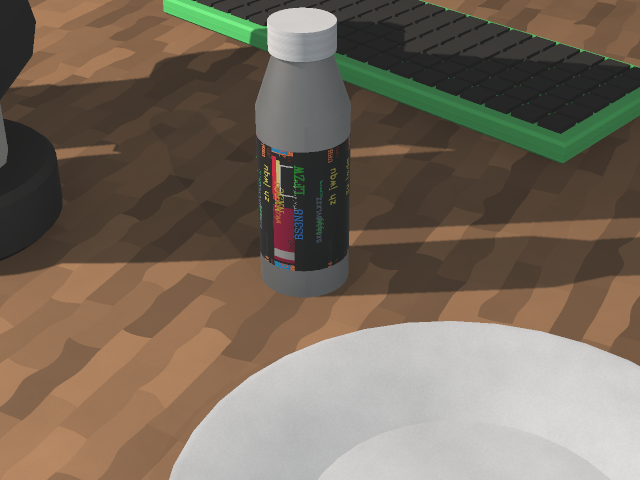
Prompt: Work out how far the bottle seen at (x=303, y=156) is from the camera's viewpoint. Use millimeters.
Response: Looks like 480 millimeters.

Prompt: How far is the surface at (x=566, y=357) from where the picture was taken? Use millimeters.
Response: Its depth is about 453 millimeters.

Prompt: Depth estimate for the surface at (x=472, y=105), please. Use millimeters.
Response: It's roughly 668 millimeters from the lens.

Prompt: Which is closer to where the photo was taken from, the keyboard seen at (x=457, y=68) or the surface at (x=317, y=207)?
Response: Pretty sure it's the surface at (x=317, y=207).

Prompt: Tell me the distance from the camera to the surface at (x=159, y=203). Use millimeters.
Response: Around 596 millimeters.

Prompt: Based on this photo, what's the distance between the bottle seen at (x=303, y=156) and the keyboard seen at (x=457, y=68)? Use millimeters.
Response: Close to 258 millimeters.

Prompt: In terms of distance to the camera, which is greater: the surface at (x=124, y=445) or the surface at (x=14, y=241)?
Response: The surface at (x=14, y=241) is further away.

